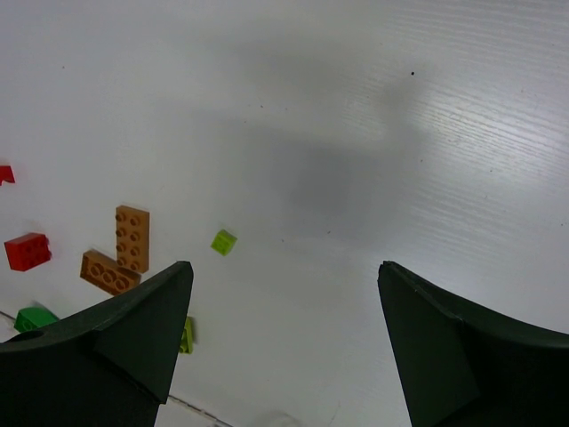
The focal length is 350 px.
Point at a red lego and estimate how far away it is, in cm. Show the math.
Position in the image: (27, 251)
Opposite edges: (22, 235), (33, 266)
Apparent size = sqrt((33 - 22)^2 + (266 - 235)^2) = 33 px
Real size ≈ 3.5 cm
Depth = focal length * real size / apparent size = 350 * 3.5 / 33 = 37.1 cm
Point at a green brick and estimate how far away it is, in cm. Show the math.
Position in the image: (224, 242)
Opposite edges: (218, 251), (229, 233)
Apparent size = sqrt((229 - 218)^2 + (251 - 233)^2) = 21 px
Real size ≈ 1.9 cm
Depth = focal length * real size / apparent size = 350 * 1.9 / 21 = 31.7 cm
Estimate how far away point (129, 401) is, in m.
0.090
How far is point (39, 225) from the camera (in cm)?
38.0
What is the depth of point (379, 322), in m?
0.299
